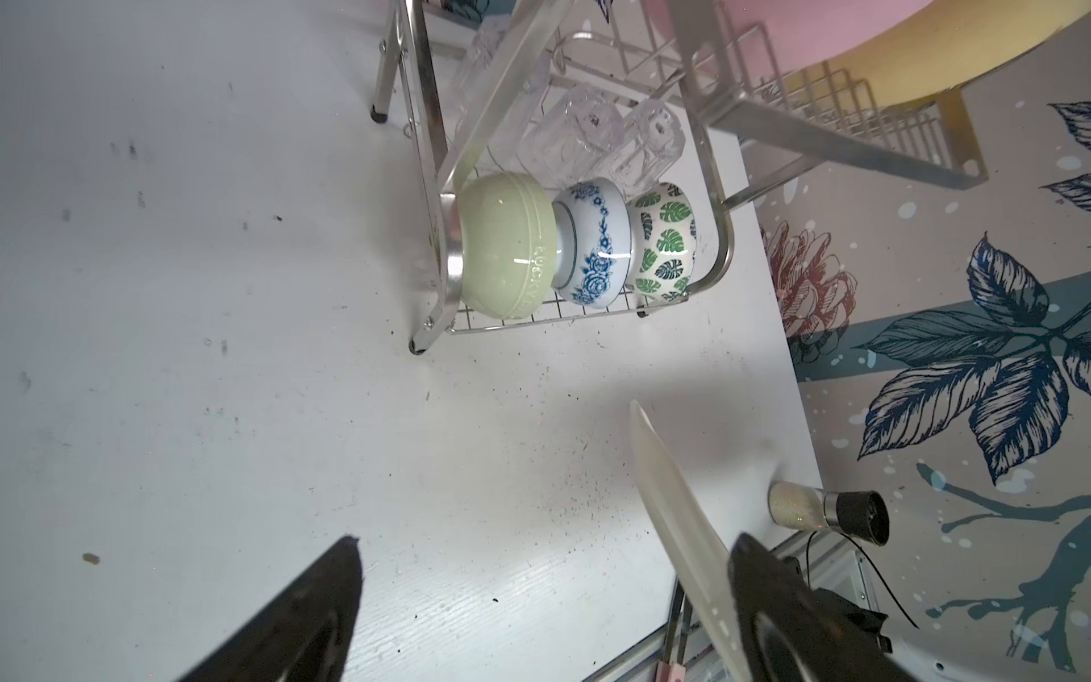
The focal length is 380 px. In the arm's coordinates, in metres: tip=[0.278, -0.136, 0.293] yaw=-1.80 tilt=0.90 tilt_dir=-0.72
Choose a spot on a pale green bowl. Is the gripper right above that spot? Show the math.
Pale green bowl: at (506, 209)
Spot straight below the gripper: (369, 485)
Offset right in the image ≈ 0.048 m
Offset up in the image ≈ 0.179 m
Image right, in the arm's axes = (cos(yaw), sin(yaw)) = (cos(-1.80), sin(-1.80)) = (-0.227, -0.974)
Image up, in the arm's axes = (-sin(yaw), cos(yaw)) = (0.974, -0.227)
Move = offset right × image right + offset up × image up = 0.048 × (-0.227, -0.974) + 0.179 × (0.974, -0.227) = (0.163, -0.087) m
New position = tip + move = (0.278, -0.136) + (0.163, -0.087) = (0.441, -0.223) m
Distance to move = √(0.163² + (-0.087)²) = 0.185 m
Lined up (within 0.02 m)? 0.185 ≥ 0.02, so no
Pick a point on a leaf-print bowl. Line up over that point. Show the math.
Leaf-print bowl: at (661, 211)
Spot straight below the gripper: (369, 485)
Offset right in the image ≈ 0.214 m
Offset up in the image ≈ 0.235 m
Image right, in the arm's axes = (cos(yaw), sin(yaw)) = (cos(-1.80), sin(-1.80)) = (-0.227, -0.974)
Image up, in the arm's axes = (-sin(yaw), cos(yaw)) = (0.974, -0.227)
Move = offset right × image right + offset up × image up = 0.214 × (-0.227, -0.974) + 0.235 × (0.974, -0.227) = (0.180, -0.262) m
New position = tip + move = (0.278, -0.136) + (0.180, -0.262) = (0.458, -0.398) m
Distance to move = √(0.180² + (-0.262)²) = 0.318 m
Lined up to begin with (within 0.02 m)? 0.318 ≥ 0.02, so no
